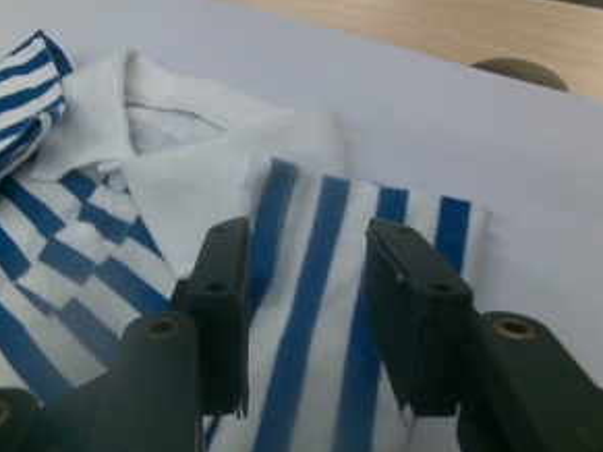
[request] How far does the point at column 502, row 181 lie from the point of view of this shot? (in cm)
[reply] 16.3
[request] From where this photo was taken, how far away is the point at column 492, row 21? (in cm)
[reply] 25.3
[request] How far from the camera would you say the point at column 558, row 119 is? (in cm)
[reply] 17.9
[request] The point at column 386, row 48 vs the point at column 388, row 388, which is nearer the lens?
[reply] point at column 388, row 388
